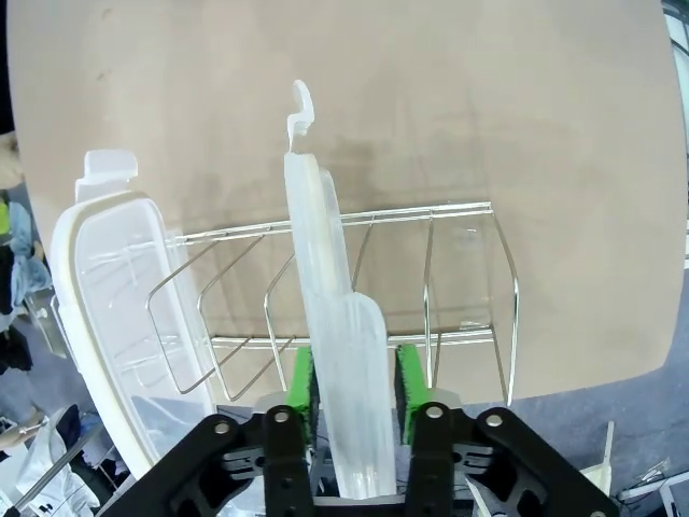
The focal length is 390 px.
### In terms of distance to the camera, which is greater: the point at (538,103) or the point at (129,89)? Use a full sentence.
Of the point at (538,103) and the point at (129,89), the one farther from the camera is the point at (129,89).

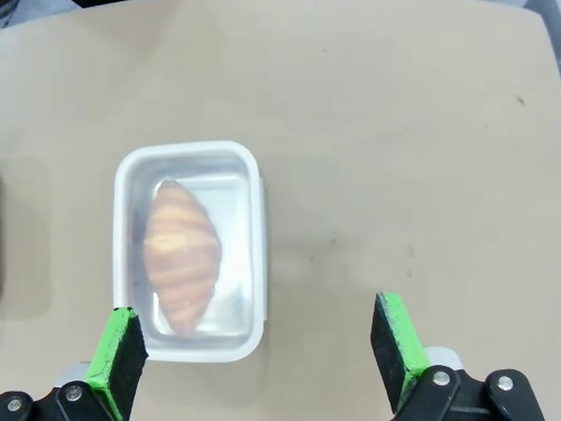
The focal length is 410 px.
### In terms of distance to the camera, which is greater: the point at (385,136) or the golden bread roll located at (181,254)? Use a full sentence.
Of the point at (385,136) and the golden bread roll located at (181,254), the one farther from the camera is the point at (385,136).

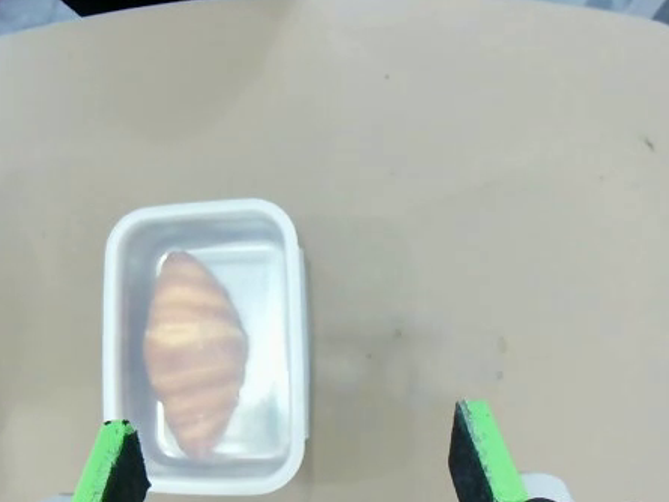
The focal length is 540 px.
### In terms of distance to the camera, which is greater: the point at (227,415) or the point at (214,99)? Use a full sentence.
Of the point at (227,415) and the point at (214,99), the one farther from the camera is the point at (214,99).

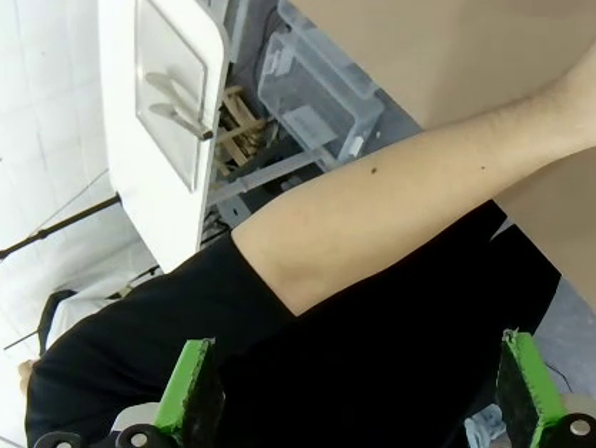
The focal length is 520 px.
### In terms of distance to the camera, which is greater: the point at (174,428) or the point at (231,37)? Use a full sentence.
Of the point at (174,428) and the point at (231,37), the one farther from the camera is the point at (231,37).

